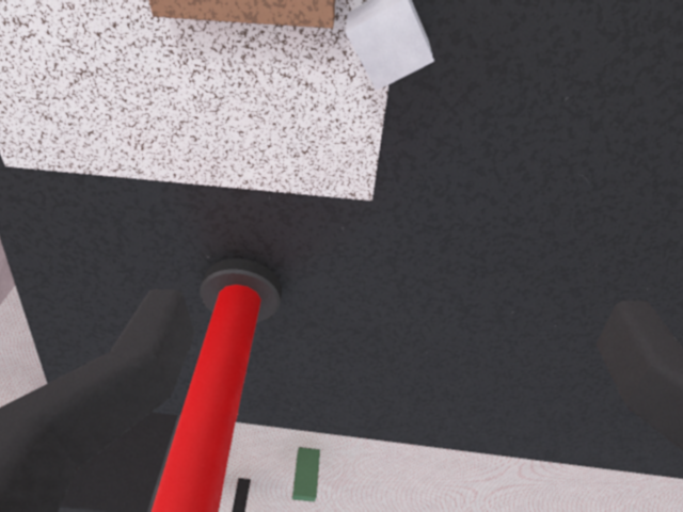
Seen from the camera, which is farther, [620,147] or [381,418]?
[381,418]

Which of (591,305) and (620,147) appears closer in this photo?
(620,147)

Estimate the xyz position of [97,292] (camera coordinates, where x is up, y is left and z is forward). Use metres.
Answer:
(-0.044, 0.287, 0.590)

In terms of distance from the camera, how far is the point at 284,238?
1.710ft

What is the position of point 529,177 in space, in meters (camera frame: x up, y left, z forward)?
(0.075, -0.181, 0.457)

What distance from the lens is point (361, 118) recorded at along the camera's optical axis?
42.5cm

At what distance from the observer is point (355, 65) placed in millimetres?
395

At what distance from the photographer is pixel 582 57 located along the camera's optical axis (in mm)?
380

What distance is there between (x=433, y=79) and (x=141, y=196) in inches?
11.95

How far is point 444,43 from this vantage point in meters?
0.379

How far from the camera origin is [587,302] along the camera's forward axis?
0.568 meters

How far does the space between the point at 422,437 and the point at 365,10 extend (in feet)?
2.183

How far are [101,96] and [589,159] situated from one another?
0.438 metres

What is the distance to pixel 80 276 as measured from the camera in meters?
0.573

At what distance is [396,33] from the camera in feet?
1.091

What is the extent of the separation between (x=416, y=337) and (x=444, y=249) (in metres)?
0.153
